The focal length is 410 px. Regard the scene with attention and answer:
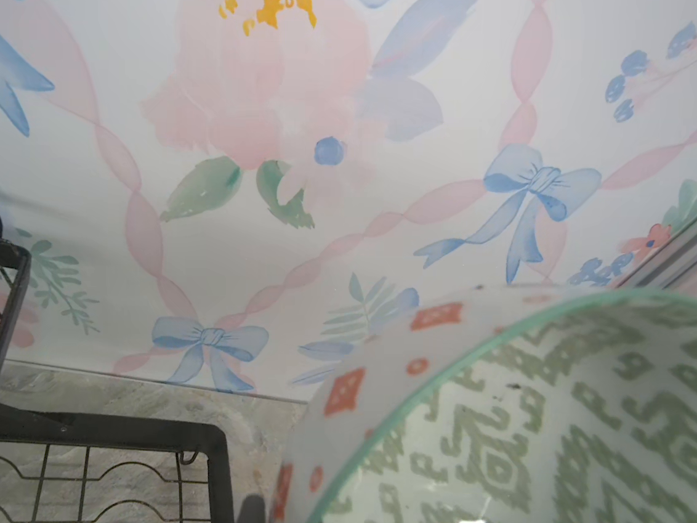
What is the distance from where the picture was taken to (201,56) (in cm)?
31.4

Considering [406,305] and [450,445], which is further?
[406,305]

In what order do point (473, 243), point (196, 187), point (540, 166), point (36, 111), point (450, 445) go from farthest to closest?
1. point (473, 243)
2. point (540, 166)
3. point (196, 187)
4. point (36, 111)
5. point (450, 445)

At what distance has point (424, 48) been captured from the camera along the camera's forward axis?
37.1 cm

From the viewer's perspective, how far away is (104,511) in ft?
1.092

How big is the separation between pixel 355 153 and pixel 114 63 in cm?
21.9

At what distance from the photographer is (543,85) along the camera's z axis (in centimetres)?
42.7

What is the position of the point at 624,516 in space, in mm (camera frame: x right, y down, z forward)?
(74, 66, 125)

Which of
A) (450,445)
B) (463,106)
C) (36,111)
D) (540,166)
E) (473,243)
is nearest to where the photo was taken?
(450,445)

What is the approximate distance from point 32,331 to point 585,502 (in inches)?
19.64

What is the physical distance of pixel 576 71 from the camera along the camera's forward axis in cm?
42.8

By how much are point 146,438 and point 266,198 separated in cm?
25.4

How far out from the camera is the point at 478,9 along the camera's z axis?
0.367 metres

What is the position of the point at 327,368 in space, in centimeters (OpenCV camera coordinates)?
(-3.4, 14.4, 58.8)

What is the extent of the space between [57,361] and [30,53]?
0.321 metres

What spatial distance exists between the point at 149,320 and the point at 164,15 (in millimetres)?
295

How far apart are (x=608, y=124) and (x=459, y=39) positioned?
19.9 centimetres

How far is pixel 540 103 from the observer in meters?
0.438

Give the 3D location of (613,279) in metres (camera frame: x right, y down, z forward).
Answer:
(0.351, 0.025, 0.636)

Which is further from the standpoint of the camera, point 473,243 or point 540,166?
point 473,243

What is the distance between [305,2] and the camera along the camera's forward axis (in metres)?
0.320

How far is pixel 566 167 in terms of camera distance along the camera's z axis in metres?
0.495

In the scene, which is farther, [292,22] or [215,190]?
[215,190]
